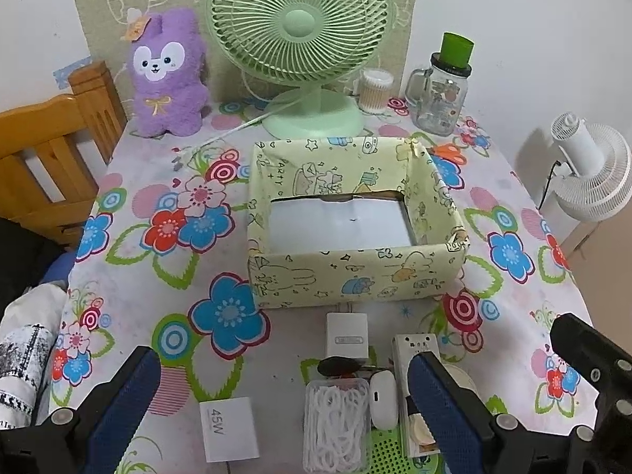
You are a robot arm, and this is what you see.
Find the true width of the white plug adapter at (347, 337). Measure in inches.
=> 1.6 inches
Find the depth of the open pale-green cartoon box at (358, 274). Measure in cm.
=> 27.2 centimeters
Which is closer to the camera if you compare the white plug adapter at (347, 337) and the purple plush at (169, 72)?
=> The white plug adapter
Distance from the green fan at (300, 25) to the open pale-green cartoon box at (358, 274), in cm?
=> 27.0 centimeters
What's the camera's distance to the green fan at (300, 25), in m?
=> 0.281 meters
